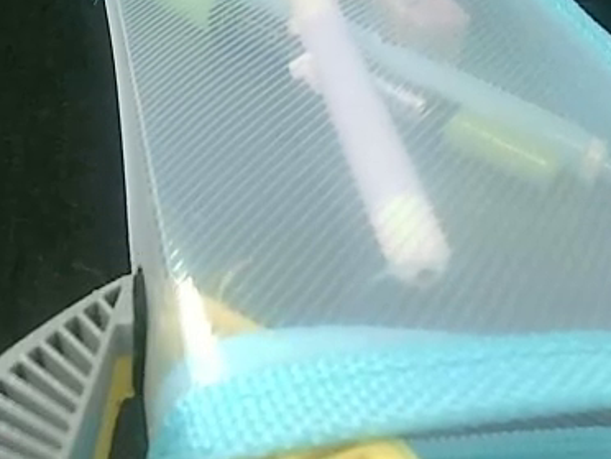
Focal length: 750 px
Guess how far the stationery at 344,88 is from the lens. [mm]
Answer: 190
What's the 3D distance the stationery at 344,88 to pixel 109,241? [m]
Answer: 0.098
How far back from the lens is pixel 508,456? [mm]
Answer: 120
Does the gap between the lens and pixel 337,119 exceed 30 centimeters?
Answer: nope
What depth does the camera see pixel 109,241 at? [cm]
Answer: 24.0
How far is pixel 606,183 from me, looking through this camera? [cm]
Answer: 18.4
